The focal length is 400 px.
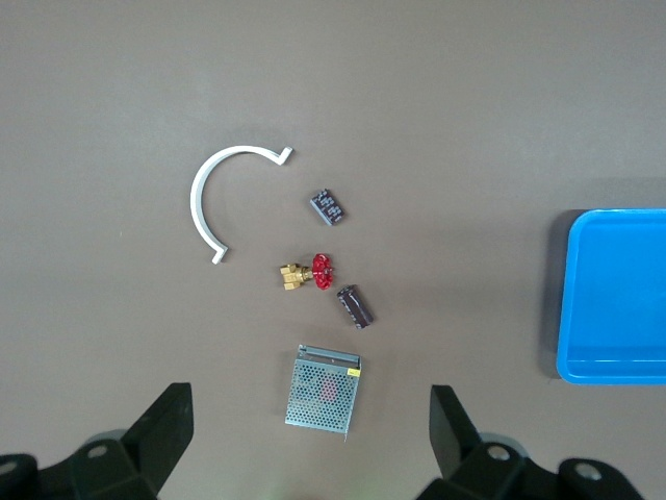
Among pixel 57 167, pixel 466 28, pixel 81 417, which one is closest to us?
pixel 466 28

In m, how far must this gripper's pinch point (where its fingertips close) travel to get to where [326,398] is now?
0.472

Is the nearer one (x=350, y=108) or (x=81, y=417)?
(x=350, y=108)

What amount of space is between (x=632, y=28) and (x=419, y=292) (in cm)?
45.8

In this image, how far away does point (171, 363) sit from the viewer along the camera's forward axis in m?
0.646

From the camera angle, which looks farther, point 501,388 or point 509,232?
point 501,388

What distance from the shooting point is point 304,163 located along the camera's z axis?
0.583 m

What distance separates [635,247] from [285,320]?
21.06 inches

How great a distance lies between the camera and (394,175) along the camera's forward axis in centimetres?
58.3

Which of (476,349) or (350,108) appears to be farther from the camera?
(476,349)

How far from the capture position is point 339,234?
60.1 centimetres

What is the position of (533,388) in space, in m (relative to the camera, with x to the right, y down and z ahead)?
(0.315, 0.213, 0.640)

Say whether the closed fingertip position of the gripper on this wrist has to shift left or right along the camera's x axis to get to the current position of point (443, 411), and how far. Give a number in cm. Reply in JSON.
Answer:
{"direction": "right", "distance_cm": 4.5}

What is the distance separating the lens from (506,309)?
617 mm

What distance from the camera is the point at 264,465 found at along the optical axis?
67.6 centimetres

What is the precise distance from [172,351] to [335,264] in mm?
298

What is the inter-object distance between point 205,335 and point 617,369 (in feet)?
2.099

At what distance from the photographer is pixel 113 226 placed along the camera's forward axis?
606 millimetres

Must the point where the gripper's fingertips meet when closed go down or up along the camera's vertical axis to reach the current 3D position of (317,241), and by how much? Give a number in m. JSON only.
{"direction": "up", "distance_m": 0.082}

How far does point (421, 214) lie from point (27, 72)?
597mm

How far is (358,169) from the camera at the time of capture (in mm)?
583

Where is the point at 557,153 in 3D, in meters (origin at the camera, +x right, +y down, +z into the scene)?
(0.316, -0.144, 0.573)

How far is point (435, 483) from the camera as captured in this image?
8.6 cm

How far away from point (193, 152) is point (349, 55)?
0.854ft

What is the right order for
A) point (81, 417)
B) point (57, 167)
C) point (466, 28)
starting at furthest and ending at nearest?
point (81, 417) > point (57, 167) > point (466, 28)

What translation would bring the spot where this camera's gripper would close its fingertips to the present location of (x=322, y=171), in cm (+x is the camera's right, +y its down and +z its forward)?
(-1.0, -18.2, 42.0)

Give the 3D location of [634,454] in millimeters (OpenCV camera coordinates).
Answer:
(489, 329, 658)
